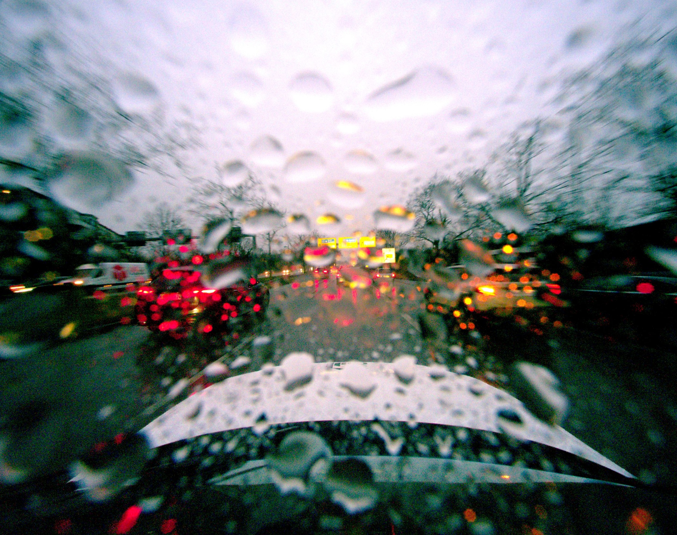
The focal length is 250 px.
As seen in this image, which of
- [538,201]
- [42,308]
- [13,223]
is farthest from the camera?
[13,223]

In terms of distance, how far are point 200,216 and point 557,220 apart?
28717 millimetres

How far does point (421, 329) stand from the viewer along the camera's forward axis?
6323 millimetres

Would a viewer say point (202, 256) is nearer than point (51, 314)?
No

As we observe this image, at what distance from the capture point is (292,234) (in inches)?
1835

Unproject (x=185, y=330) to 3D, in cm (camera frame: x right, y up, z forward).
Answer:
(-293, -119, 472)

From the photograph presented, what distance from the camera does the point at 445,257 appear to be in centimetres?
3356

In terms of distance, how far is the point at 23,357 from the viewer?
4651mm

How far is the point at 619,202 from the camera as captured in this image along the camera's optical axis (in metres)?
21.7

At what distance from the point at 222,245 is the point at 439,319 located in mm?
19770

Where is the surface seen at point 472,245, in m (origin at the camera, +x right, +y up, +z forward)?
(13.99, 2.14, 27.50)

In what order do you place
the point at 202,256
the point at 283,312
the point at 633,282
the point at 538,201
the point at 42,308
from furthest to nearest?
the point at 202,256 > the point at 538,201 > the point at 42,308 > the point at 283,312 > the point at 633,282

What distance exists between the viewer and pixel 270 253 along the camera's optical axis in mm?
33978

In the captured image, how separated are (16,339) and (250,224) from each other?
2092 cm

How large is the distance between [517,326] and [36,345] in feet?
30.8

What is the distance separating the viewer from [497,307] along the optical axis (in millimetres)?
5028

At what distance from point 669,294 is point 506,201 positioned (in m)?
15.2

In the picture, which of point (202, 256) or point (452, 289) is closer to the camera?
point (452, 289)

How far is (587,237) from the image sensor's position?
616 inches

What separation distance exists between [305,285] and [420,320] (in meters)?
41.1

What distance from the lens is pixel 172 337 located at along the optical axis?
465cm

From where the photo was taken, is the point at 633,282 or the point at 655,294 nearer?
the point at 655,294

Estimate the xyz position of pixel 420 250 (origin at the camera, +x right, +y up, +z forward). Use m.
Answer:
(14.09, 2.72, 46.19)
